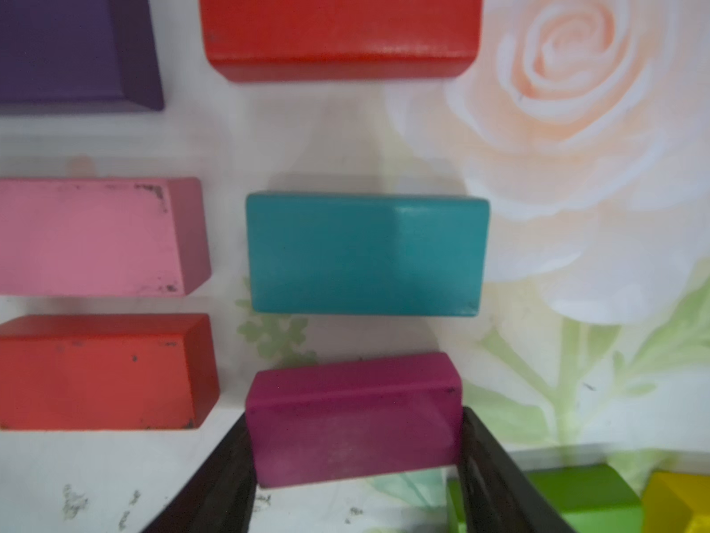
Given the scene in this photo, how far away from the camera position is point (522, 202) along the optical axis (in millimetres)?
87

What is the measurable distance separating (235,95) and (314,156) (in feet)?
0.084

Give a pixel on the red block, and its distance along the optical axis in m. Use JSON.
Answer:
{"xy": [92, 371], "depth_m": 0.089}

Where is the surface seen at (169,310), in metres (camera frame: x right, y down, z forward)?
(-0.060, 0.013, 0.099)

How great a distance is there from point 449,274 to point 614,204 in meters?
0.055

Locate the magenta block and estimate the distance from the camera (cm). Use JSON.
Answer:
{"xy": [355, 415], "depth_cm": 8.5}

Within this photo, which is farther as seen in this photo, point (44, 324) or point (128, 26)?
point (44, 324)

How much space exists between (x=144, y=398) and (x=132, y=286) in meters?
0.033

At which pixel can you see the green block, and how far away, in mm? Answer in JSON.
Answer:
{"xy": [590, 499], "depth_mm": 99}

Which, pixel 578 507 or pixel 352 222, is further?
pixel 578 507

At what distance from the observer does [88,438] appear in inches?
4.42

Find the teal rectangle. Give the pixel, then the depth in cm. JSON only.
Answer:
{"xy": [366, 253], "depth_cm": 7.8}

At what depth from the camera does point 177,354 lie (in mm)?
87

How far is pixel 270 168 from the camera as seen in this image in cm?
8.6

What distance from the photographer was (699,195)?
8.5cm

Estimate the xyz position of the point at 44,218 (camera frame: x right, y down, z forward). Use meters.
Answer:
(-0.079, -0.012, 0.077)

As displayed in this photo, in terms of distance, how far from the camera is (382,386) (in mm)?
85

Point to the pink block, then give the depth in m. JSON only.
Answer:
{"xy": [69, 236], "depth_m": 0.078}

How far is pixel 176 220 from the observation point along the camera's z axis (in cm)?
7.8

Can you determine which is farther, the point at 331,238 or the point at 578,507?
the point at 578,507

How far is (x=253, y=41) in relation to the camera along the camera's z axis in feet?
0.217
